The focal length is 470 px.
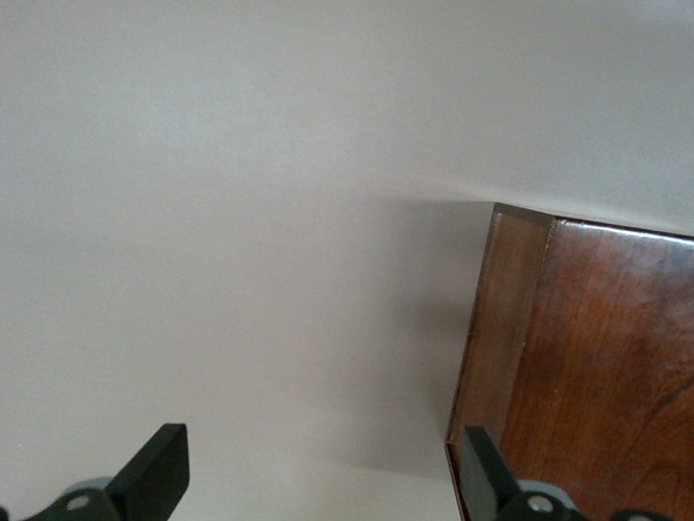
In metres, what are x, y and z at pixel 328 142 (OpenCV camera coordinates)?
(-0.023, -0.149, 0.595)

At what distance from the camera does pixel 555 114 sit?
1.862ft

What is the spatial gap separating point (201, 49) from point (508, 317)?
484mm

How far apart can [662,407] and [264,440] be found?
503 mm

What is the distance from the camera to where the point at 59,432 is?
2.289ft

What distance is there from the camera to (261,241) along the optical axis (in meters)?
0.624

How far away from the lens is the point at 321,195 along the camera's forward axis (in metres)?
0.607

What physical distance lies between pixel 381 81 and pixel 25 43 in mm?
455

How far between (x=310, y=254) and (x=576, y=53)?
406 millimetres

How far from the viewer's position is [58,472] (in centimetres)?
71.0

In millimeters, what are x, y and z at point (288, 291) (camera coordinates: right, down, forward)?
(-79, 43, 632)

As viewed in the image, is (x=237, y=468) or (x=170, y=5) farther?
(x=237, y=468)

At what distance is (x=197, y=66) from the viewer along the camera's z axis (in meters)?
0.592

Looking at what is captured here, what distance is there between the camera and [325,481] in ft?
2.224

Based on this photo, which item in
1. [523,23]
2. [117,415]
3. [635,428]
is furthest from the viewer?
[117,415]

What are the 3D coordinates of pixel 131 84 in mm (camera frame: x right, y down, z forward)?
(-274, -224, 602)

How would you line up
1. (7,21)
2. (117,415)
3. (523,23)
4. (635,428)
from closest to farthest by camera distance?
(635,428) → (523,23) → (7,21) → (117,415)

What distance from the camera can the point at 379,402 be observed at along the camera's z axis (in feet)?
2.131

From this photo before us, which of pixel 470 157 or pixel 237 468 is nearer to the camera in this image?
pixel 470 157

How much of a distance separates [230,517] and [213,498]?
4.1cm

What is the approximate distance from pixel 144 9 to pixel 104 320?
0.415 metres

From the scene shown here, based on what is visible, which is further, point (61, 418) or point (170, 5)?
point (61, 418)

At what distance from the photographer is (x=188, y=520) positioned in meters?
0.708
